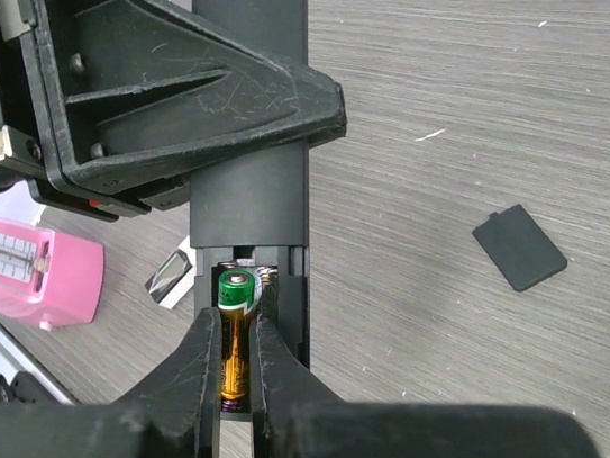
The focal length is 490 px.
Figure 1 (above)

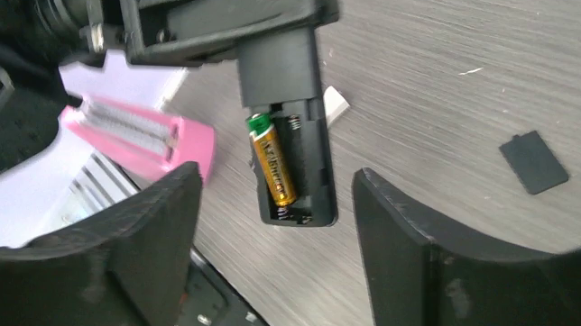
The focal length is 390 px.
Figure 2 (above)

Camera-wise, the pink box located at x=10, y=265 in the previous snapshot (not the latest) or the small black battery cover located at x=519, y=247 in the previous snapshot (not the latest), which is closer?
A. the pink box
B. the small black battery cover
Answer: B.
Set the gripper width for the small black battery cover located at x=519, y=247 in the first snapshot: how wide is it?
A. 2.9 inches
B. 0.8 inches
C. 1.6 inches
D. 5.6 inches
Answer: C.
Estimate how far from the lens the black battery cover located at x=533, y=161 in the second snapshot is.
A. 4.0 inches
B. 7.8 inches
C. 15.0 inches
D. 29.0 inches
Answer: C.
